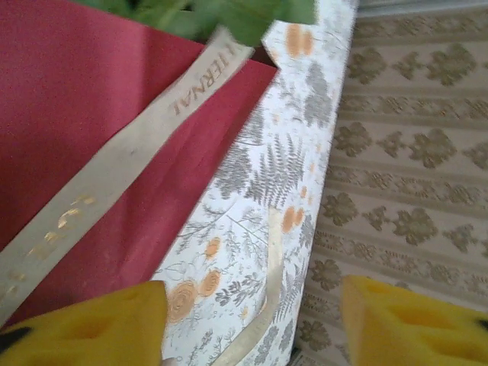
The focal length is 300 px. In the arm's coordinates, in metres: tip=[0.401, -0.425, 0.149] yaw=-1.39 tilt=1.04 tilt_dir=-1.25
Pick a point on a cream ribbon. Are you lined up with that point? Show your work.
Cream ribbon: at (41, 244)
Where the gripper would land if it went straight down: (96, 231)
Gap right in the image: about -0.021 m
Gap up in the image: about 0.003 m
Image right, in the arm's axes = (cos(yaw), sin(yaw)) = (cos(-1.39), sin(-1.39)) = (0.180, -0.984)
Image up, in the arm's axes = (-sin(yaw), cos(yaw)) = (0.984, 0.180)
Move = gap right * image right + gap up * image up = -0.021 * (0.180, -0.984) + 0.003 * (0.984, 0.180) = (-0.001, 0.021) m
Target = tip + move = (0.401, -0.425) + (-0.001, 0.021) = (0.400, -0.404) m
Distance to move = sqrt((-0.001)^2 + 0.021^2) = 0.021 m
Lined up (within 0.02 m)? 0.021 >= 0.02, so no
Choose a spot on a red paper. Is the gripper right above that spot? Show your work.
Red paper: at (84, 68)
Where the gripper would land if it went straight down: (96, 231)
Gap right in the image: about 0.006 m, after correcting for the viewing angle (in raw pixels, the point is left of the landing spot)
Gap up in the image: about 0.069 m
Image right, in the arm's axes = (cos(yaw), sin(yaw)) = (cos(-1.39), sin(-1.39)) = (0.180, -0.984)
Image up, in the arm's axes = (-sin(yaw), cos(yaw)) = (0.984, 0.180)
Move = gap right * image right + gap up * image up = 0.006 * (0.180, -0.984) + 0.069 * (0.984, 0.180) = (0.069, 0.007) m
Target = tip + move = (0.401, -0.425) + (0.069, 0.007) = (0.470, -0.418) m
Distance to move = sqrt(0.069^2 + 0.007^2) = 0.069 m
Lined up (within 0.02 m)? 0.069 >= 0.02, so no
